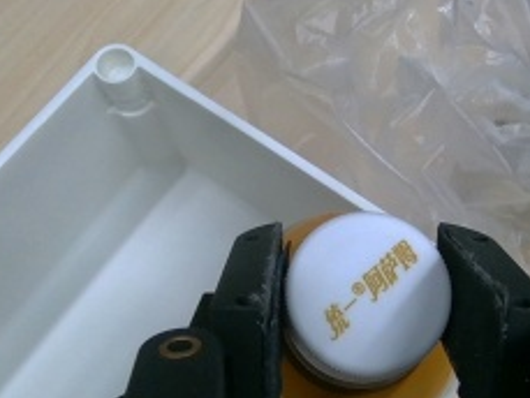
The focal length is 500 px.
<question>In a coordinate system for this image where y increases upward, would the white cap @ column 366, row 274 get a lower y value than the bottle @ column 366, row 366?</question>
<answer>no</answer>
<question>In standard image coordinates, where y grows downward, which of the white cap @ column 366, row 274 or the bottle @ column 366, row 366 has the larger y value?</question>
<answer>the bottle</answer>
